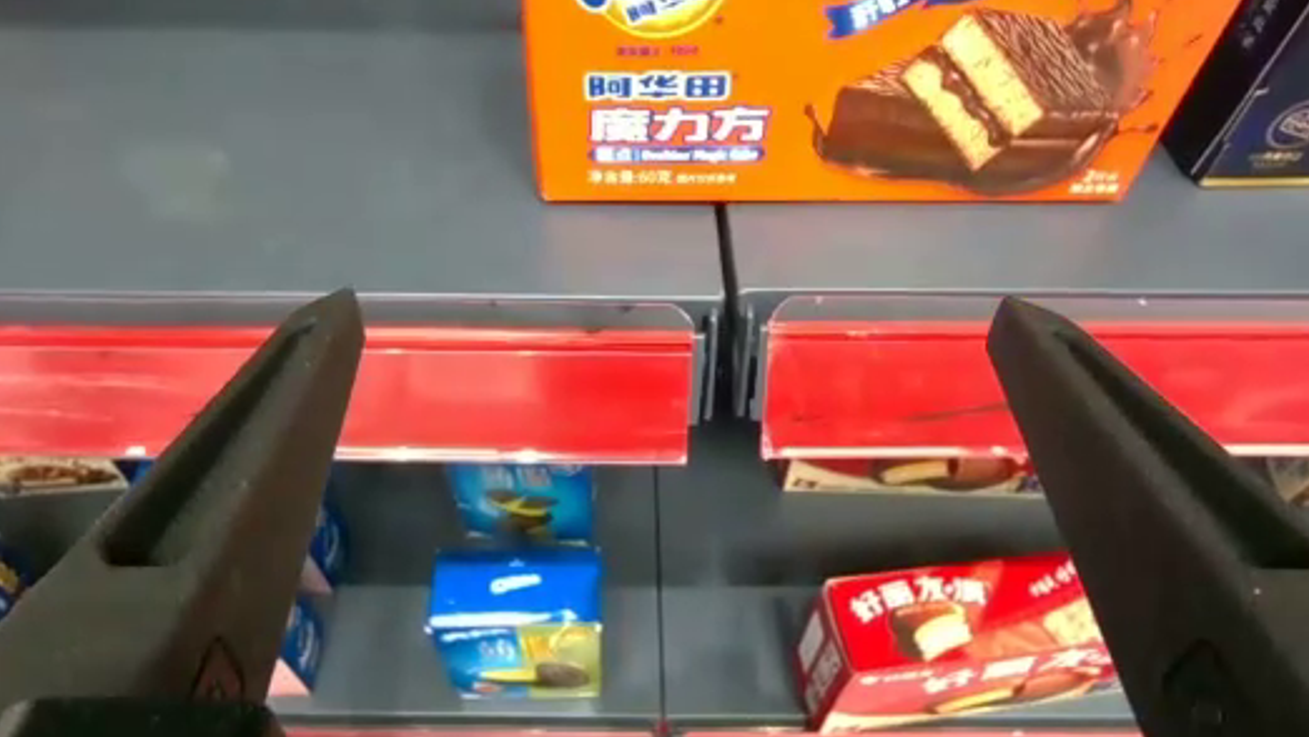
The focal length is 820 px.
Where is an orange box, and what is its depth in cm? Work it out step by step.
Pixel: (836, 46)
Opposite edges: (527, 47), (1209, 47)
Size in pixels = 1209 - 527 = 682 px
Real size: about 16.9 cm
Depth = focal length * real size / size in pixels = 820 * 16.9 / 682 = 20.3 cm
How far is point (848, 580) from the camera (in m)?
0.480
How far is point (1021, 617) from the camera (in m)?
0.466
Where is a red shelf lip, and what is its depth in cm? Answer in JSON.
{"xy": [472, 394], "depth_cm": 22.0}
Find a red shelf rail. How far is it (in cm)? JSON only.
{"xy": [1292, 384], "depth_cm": 22.0}
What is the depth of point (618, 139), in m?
0.222
